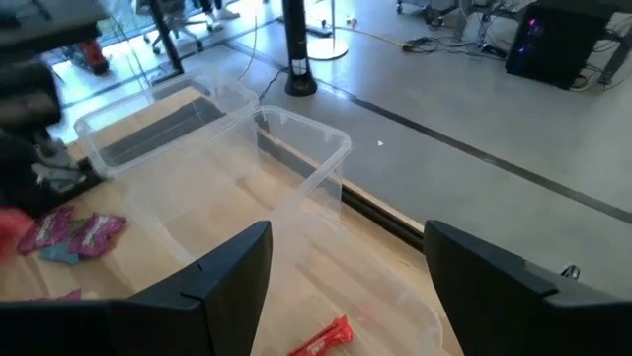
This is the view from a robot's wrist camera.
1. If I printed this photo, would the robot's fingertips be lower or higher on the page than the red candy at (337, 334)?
Higher.
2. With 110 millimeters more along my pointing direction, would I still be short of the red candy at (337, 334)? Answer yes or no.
Yes.
